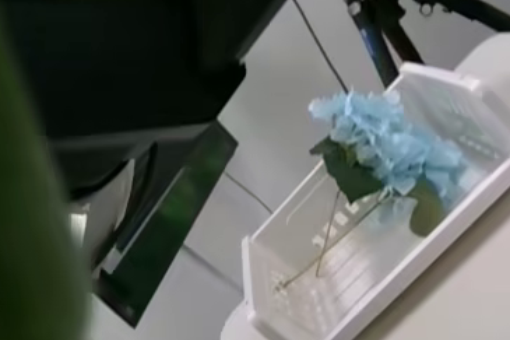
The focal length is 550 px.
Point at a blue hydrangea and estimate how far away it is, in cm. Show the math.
Position in the image: (382, 133)
Endpoints: (339, 95), (454, 197)
Size in pixels = √((454 - 339)² + (197 - 95)²) = 154 px
Real size ≈ 18.9 cm
Distance from the camera = focal length · real size / size in pixels = 550 · 18.9 / 154 = 67.5 cm
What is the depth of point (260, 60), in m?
2.26
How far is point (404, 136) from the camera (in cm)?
65.6
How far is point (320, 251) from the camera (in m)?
0.85
